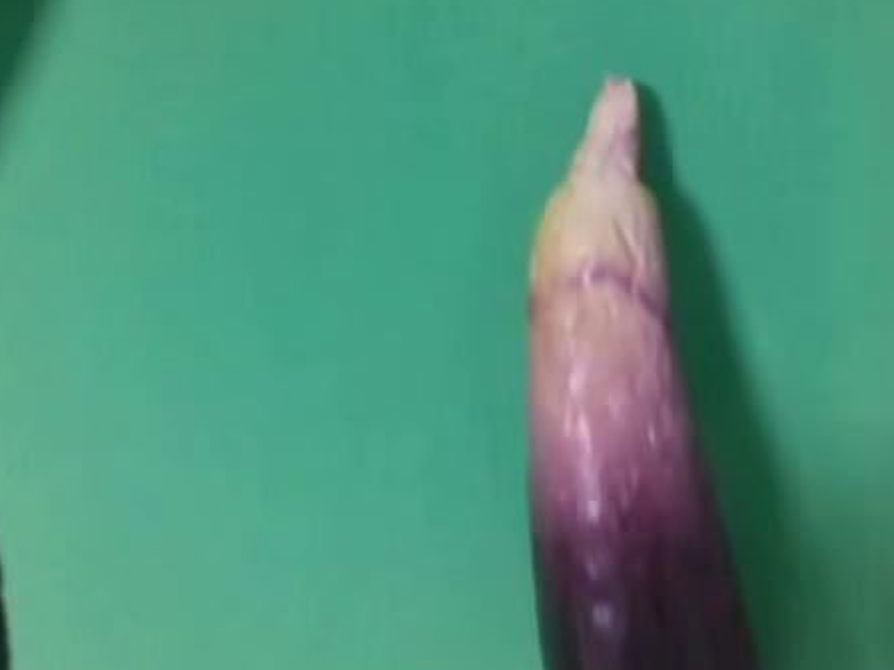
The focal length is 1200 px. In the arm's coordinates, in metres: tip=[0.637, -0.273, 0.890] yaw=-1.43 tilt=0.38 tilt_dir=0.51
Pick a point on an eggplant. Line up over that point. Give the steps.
Eggplant: pixel (641, 613)
Spot straight below the gripper: (519, 392)
Offset right in the picture ~ 0.021 m
Offset up in the picture ~ -0.035 m
Picture right, in the arm's axes = (cos(yaw), sin(yaw)) = (cos(-1.43), sin(-1.43)) = (0.140, -0.990)
Picture up, in the arm's axes = (-sin(yaw), cos(yaw)) = (0.990, 0.140)
Move = offset right * picture right + offset up * picture up = 0.021 * (0.140, -0.990) + (-0.035) * (0.990, 0.140) = (-0.032, -0.026) m
Goal = tip + move = (0.637, -0.273) + (-0.032, -0.026) = (0.605, -0.299) m
Length of the move = sqrt((-0.032)**2 + (-0.026)**2) = 0.041 m
Lined up before the move (within 0.02 m)? 0.041 >= 0.02, so no
